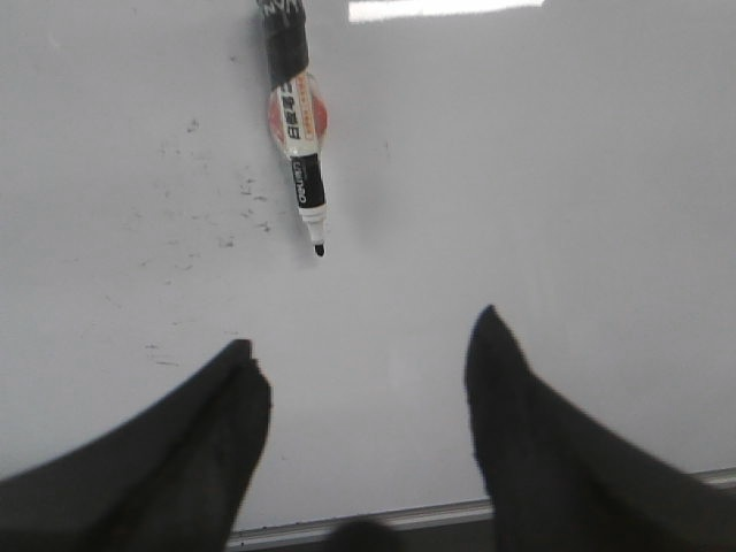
[request] how far is point column 314, row 240 from point column 501, row 102 in real life
Answer in centimeters.
[reply] 12.4 cm.
[request] what is distance of point column 314, row 240 to the camera
Answer in centimeters.
[reply] 30.0 cm.
[request] Compute the depth of point column 491, row 140 in camera coordinates. Answer in centimeters.
[reply] 30.9 cm.
[request] Point column 114, row 484 from point column 475, row 45, distance (centimeters)?
[reply] 27.2 cm.
